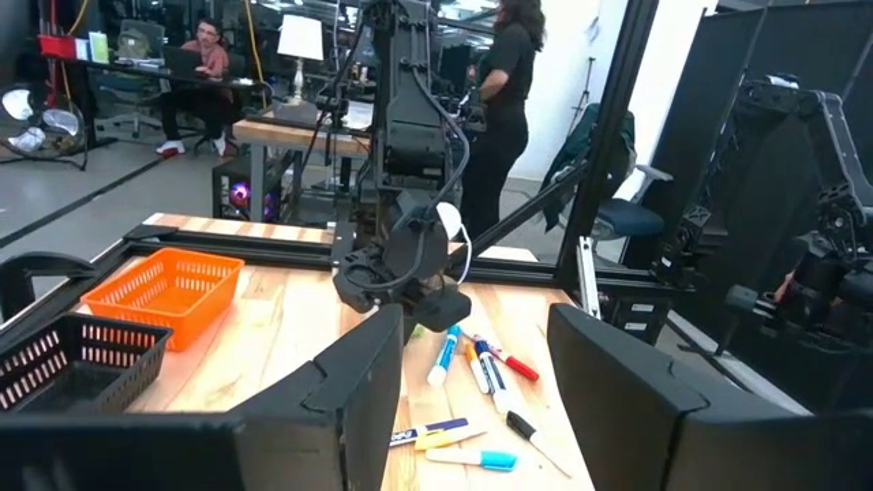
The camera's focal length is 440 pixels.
| fingertip distance (the light-blue-capped marker at (495, 461)) | 354 mm |
| jaw tips to the blue marker at (438, 374) forward along the approach axis | 335 mm |
| the blue marker at (438, 374) offset above or below gripper aim (wrist camera) | Down: 255 mm |
| the blue marker at (438, 374) side relative to gripper (left/right) | Left |
